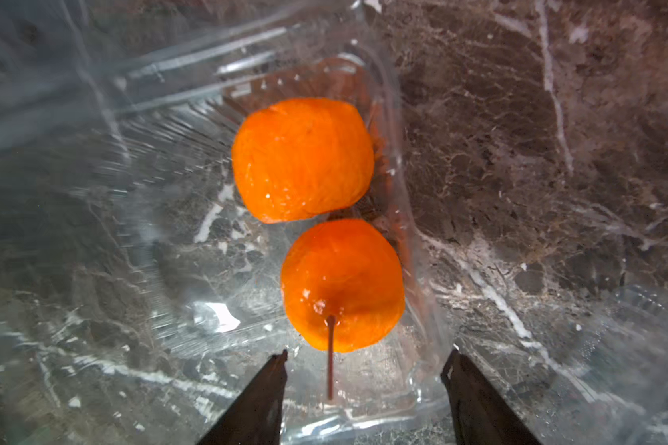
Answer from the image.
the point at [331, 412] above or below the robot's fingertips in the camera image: below
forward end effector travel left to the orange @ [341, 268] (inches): 1.1
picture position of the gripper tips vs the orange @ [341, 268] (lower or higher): lower
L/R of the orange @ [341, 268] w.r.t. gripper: left
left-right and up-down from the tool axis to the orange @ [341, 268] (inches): 0.4 to the left, then 0.8 up
